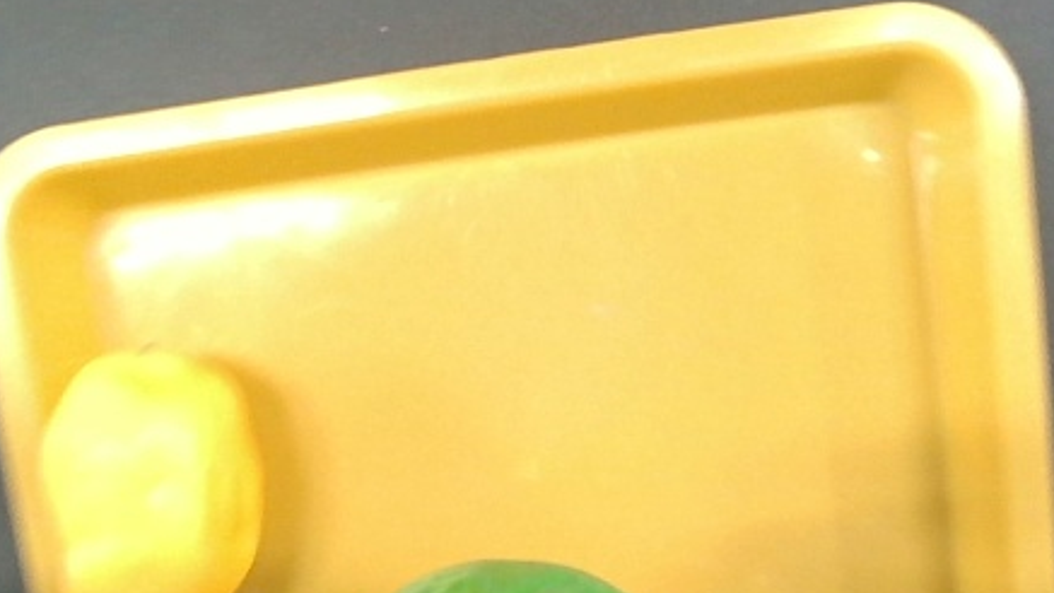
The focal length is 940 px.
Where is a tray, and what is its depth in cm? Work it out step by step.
Location: (671, 312)
Opposite edges: (17, 531), (1047, 403)
Size in the image = sqrt((1047 - 17)^2 + (531 - 403)^2) = 1038 px
Actual size ≈ 32.7 cm
Distance from the camera = focal length * actual size / size in the image = 940 * 32.7 / 1038 = 29.6 cm
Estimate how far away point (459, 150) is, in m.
0.309
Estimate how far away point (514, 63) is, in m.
0.286
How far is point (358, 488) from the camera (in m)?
0.323
